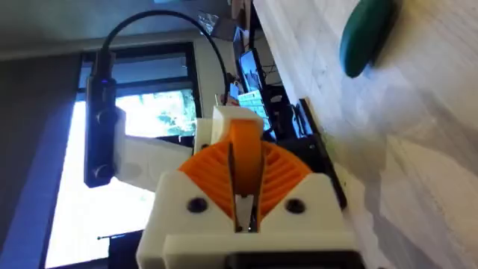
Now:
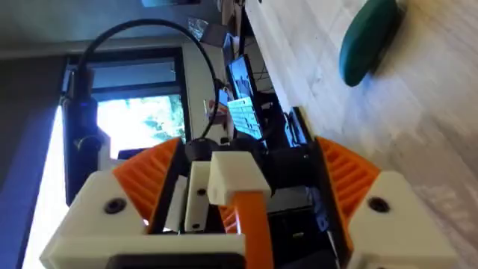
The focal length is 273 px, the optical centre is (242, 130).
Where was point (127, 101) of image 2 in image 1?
[141, 97]
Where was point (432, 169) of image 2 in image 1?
[428, 156]
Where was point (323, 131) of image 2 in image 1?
[328, 121]
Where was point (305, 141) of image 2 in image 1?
[311, 132]
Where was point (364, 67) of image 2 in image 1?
[365, 58]
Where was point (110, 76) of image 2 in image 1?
[123, 72]
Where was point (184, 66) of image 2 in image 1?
[195, 61]
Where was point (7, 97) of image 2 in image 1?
[27, 95]
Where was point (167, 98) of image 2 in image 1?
[179, 93]
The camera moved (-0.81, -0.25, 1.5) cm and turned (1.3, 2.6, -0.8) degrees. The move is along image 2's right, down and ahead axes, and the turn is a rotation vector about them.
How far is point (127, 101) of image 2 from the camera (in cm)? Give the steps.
Match in image 1: (141, 97)
Lens distortion: small
Corrected for the turn = (141, 97) rotated by (-1.3, -2.6, 0.8) degrees = (127, 101)
Disparity in x = 127 − 127 = 0 px, too small to triangulate
Depth by eye ≈ 318.2 cm
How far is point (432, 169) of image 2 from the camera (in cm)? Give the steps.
Match in image 1: (428, 156)
Lens distortion: small
Corrected for the turn = (428, 156) rotated by (-1.3, -2.6, 0.8) degrees = (410, 164)
Disparity in x = 410 − 432 = -22 px
Pixels from centre = 410 − 242 = 168 px
Depth = (focal length × move right − pixels from centre × move ahead) ÷ disparity = (273 × (-0.81) − 168 × 1.5) ÷ (-22) = (-221.13 − 252) ÷ (-22) = -473.13 ÷ (-22) = 21.5 cm
